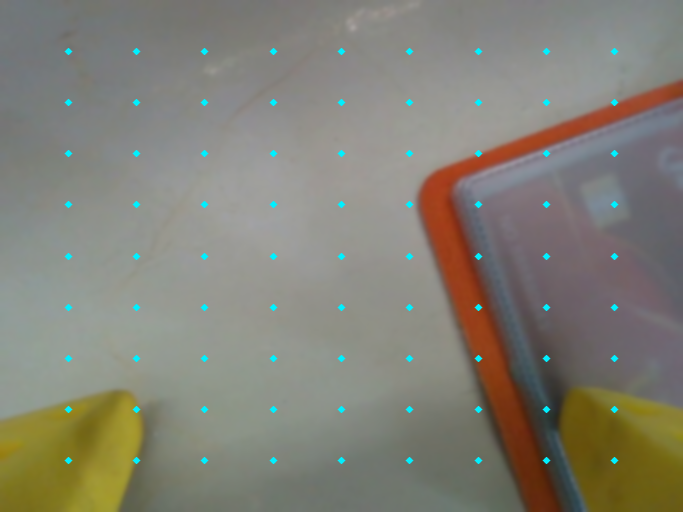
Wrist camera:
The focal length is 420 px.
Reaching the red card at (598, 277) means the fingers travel 2.4 inches to the right, 0.9 inches up and 0.8 inches forward.
